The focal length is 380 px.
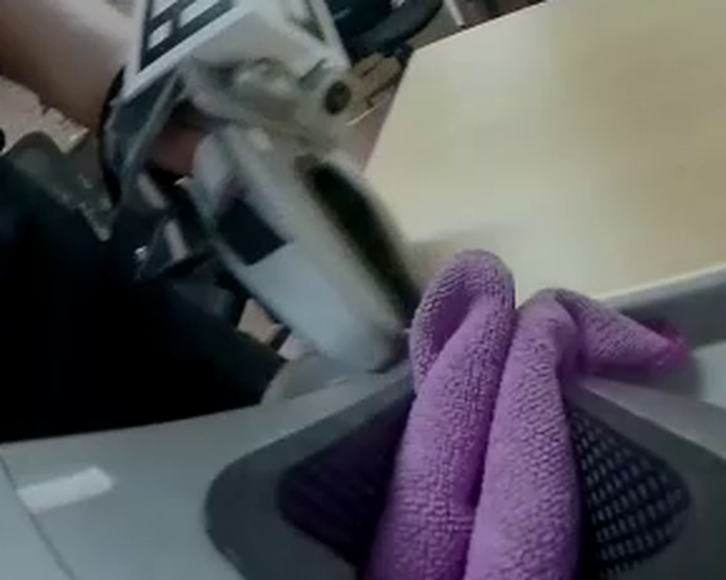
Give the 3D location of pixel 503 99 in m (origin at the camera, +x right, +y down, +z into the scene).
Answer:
(0.097, -0.137, 0.236)

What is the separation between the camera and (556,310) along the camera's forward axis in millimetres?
99

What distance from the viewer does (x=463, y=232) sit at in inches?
7.61

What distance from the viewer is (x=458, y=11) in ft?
7.32

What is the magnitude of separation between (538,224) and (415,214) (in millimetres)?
80

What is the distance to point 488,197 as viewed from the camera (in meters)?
0.20

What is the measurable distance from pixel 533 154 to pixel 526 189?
2.8 centimetres

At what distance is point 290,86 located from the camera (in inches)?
6.01

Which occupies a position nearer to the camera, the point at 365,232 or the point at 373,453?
the point at 373,453

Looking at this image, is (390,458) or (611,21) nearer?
(390,458)

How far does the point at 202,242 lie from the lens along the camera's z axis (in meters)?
0.18

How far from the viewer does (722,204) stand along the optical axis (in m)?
0.11

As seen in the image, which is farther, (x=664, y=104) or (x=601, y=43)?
(x=601, y=43)

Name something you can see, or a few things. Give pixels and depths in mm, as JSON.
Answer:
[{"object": "cloth", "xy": [476, 495], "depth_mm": 85}]

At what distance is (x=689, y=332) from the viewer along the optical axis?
0.299ft

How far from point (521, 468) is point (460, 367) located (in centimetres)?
2.8

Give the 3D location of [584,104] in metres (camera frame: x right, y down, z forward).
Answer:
(0.132, -0.112, 0.185)

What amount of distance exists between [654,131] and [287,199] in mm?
181
